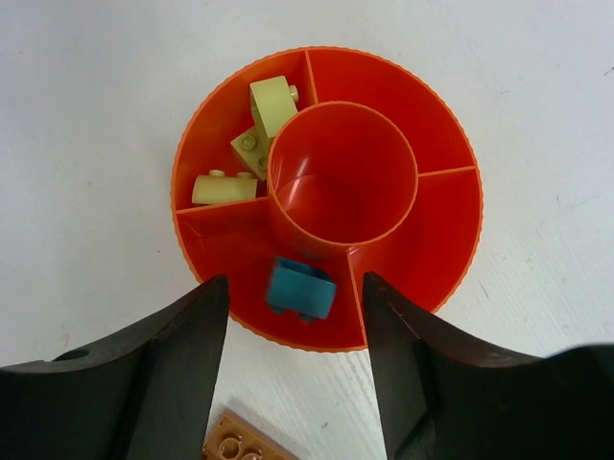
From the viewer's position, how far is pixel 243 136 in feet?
0.725

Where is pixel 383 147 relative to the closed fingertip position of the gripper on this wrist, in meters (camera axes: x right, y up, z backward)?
(0.038, 0.057, -0.020)

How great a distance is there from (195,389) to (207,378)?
1.2 centimetres

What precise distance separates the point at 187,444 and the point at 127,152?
0.724 feet

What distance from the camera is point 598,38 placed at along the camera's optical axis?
0.323 metres

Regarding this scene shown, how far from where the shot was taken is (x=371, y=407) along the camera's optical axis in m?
0.253

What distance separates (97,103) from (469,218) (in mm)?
258

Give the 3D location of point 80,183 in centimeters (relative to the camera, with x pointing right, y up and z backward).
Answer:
(-15.6, 3.4, -25.7)

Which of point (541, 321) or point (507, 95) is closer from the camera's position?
point (541, 321)

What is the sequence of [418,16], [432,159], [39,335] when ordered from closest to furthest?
[432,159] < [39,335] < [418,16]

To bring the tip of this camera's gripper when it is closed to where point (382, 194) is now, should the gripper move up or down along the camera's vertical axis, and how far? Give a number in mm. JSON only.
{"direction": "up", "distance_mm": 38}

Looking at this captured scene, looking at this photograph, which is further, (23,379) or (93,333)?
(93,333)

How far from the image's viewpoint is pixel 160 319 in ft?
0.320

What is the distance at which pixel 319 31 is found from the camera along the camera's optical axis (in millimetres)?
295

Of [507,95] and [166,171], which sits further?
[507,95]

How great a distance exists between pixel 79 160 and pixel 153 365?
23.4 cm

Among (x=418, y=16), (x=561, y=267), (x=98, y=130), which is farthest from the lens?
(x=418, y=16)

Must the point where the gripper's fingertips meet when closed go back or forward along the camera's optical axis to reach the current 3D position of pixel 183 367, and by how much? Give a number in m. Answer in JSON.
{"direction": "back", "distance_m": 0.053}

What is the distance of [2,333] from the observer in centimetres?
23.7

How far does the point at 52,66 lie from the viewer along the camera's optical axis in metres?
0.268

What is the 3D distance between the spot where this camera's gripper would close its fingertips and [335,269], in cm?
4.4

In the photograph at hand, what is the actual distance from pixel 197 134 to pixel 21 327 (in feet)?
0.580

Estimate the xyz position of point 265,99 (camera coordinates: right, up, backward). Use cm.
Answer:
(-2.2, 6.8, -19.3)

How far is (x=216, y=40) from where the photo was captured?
0.934 ft

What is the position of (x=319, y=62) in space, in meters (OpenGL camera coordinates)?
(0.006, 0.087, -0.193)

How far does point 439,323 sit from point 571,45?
34.7 centimetres

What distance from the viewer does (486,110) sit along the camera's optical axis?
29.9cm
